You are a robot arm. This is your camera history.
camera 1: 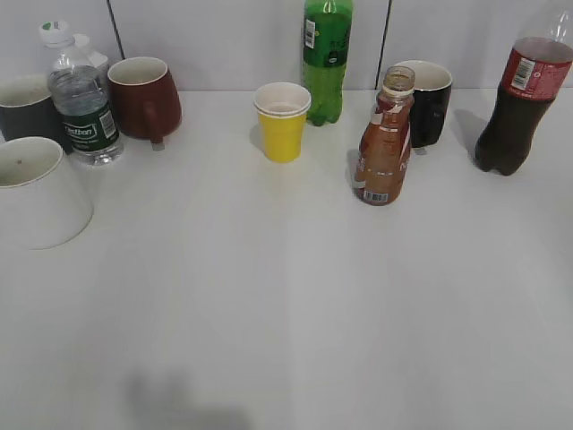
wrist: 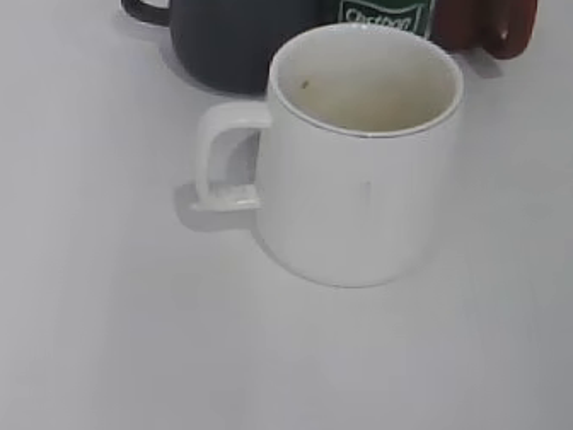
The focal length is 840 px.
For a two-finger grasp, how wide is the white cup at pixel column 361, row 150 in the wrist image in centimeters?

10.5 cm

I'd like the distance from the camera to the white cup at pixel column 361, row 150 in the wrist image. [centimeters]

33.0 cm

